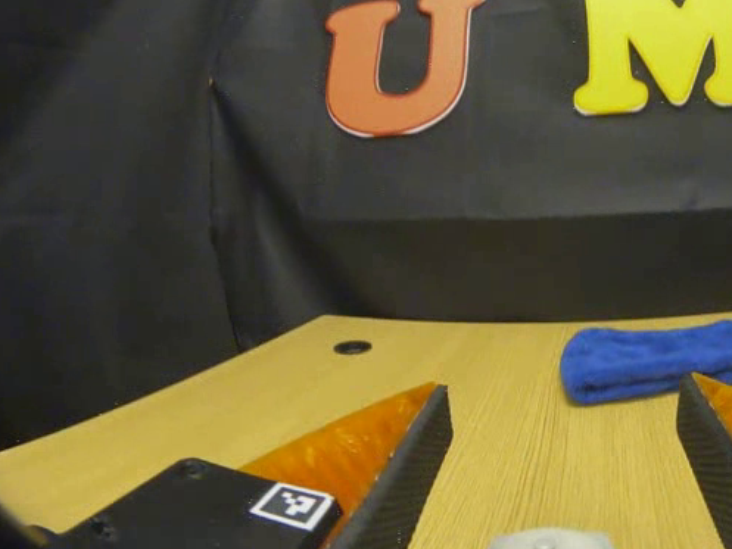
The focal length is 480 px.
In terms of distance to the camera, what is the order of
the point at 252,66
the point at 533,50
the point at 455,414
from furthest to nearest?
the point at 252,66 → the point at 533,50 → the point at 455,414

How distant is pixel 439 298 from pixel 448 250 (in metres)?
0.087

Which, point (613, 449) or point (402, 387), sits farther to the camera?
point (402, 387)

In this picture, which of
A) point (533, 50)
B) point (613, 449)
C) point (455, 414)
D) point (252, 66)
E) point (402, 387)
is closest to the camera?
point (613, 449)

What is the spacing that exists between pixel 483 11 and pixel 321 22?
322mm

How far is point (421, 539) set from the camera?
26.1 cm

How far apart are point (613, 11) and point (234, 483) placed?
719 millimetres

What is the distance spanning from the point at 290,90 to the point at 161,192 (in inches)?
12.77

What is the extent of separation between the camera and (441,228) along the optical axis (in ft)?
2.230

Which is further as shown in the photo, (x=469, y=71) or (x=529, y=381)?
(x=469, y=71)

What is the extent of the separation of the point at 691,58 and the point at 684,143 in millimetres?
144

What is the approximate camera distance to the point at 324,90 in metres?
0.779

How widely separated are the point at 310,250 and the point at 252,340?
0.907 feet

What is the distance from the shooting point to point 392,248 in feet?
2.401

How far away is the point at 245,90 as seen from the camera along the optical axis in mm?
850

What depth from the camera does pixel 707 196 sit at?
0.477 meters

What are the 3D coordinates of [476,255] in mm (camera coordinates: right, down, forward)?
(159, -31, 664)

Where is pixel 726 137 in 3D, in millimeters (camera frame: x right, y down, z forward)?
(456, -196, 449)

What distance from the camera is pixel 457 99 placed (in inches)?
25.54

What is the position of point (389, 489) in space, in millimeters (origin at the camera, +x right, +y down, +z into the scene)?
(0, 58, 104)

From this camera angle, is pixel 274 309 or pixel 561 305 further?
pixel 274 309

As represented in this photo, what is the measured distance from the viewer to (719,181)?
46.6 cm

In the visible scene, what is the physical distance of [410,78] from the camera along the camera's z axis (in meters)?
0.689
